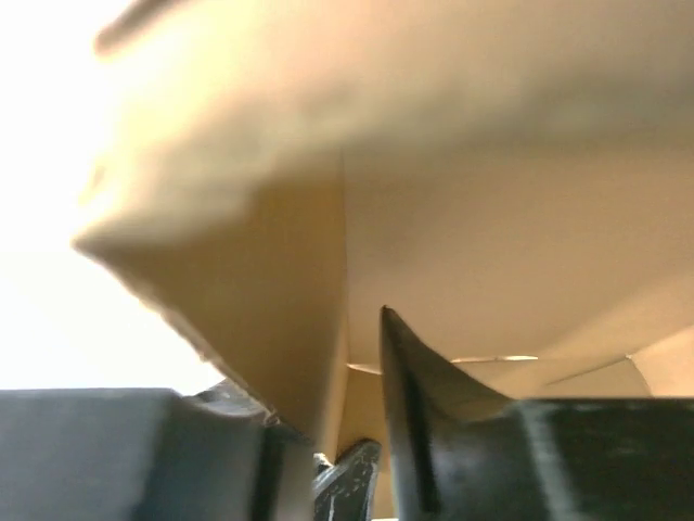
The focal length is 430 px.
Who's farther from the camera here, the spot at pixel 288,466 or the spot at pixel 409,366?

The spot at pixel 409,366.

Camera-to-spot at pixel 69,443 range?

About 31 millimeters.

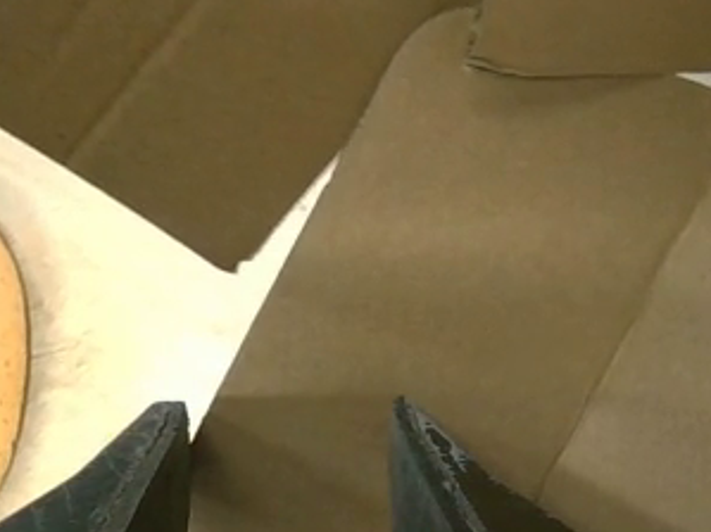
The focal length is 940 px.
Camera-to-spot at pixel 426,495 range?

About 106 millimeters.

